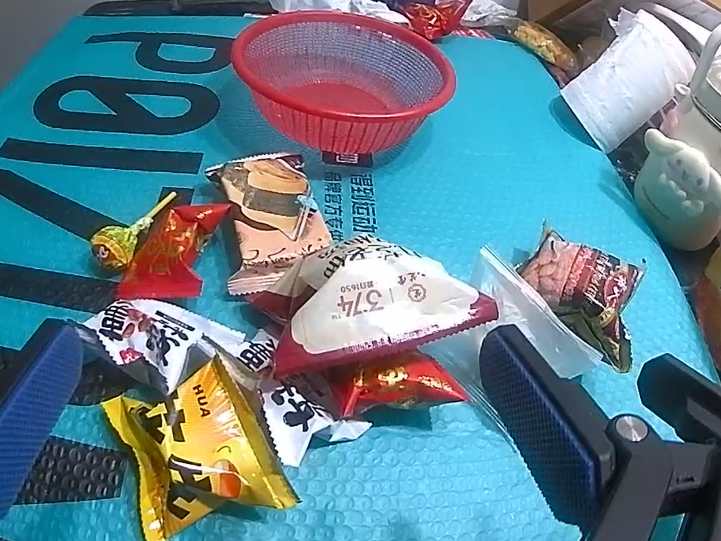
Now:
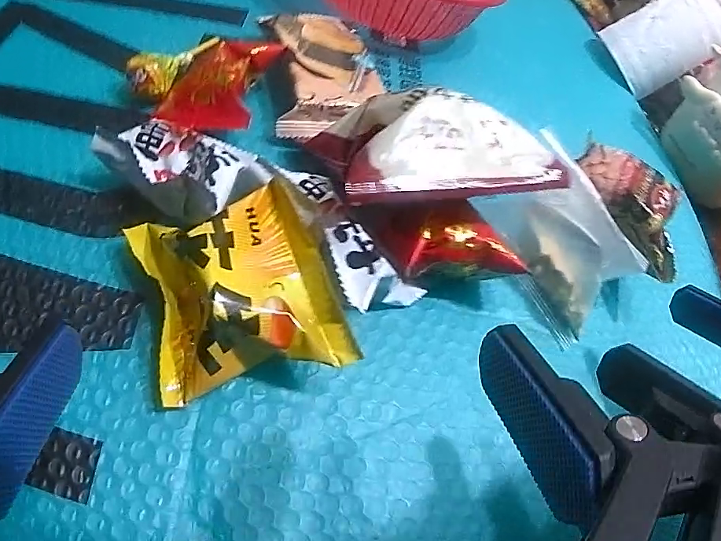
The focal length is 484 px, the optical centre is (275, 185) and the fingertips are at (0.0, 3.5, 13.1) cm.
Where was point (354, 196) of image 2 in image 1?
[283, 369]
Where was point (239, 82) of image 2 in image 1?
[189, 249]
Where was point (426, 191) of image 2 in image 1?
[349, 354]
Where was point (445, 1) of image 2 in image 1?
[384, 120]
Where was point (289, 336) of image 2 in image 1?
[237, 489]
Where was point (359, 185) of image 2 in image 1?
[286, 358]
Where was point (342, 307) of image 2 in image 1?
[279, 464]
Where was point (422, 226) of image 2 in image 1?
[356, 375]
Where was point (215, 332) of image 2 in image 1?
[176, 491]
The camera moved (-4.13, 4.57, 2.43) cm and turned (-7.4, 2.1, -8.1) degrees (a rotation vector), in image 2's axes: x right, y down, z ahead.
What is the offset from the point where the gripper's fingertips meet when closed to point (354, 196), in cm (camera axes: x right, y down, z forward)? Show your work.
In image 1: (283, 369)
Lens distortion: small
Without the rotation = (283, 369) rotated by (7.4, -2.1, 8.1) degrees = (245, 299)
Shift in x = 245 - 354 = -109 px
Pixels from centre = 245 - 275 = -30 px
Depth = (focal length × move right - pixels from centre × move ahead) / shift = (484 × (-4.13) - (-30) × 2.43) / (-109) = (-1998.92 - (-72.9)) / (-109) = -1926.02 / (-109) = 17.7 cm
Right of the camera = (x - centre x) × depth / focal length = (354 - 275) × 17.7 / 484 = 2.9 cm
Down from the camera = (y - centre y) × depth / focal length = (196 - 185) × 17.7 / 484 = 0.4 cm
From the fingertips = (right, down, depth) - fingertips = (2.9, 0.4, 17.7) - (0.0, 3.5, 13.1) = (2.9, -3.1, 4.6) cm
Between the fingers? no
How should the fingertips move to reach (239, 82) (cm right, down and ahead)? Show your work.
In image 1: (189, 249)
Lens distortion: small
Without the rotation = (189, 249) rotated by (7.4, -2.1, 8.1) degrees = (168, 173)
Shift in y = 173 - 82 = 91 px
Pixels from centre = 173 - 185 = -12 px
Depth = (focal length × move down - pixels from centre × move ahead) / shift = (484 × 4.57 - (-12) × 2.43) / 91 = (2211.88 - (-29.16)) / 91 = 2241.04 / 91 = 24.6 cm
Right of the camera ≈ -1.9 cm
Down from the camera ≈ -5.4 cm
From the fingertips = (right, down, depth) - fingertips = (-1.9, -5.4, 24.6) - (0.0, 3.5, 13.1) = (-1.9, -8.9, 11.5) cm
Between the fingers? no
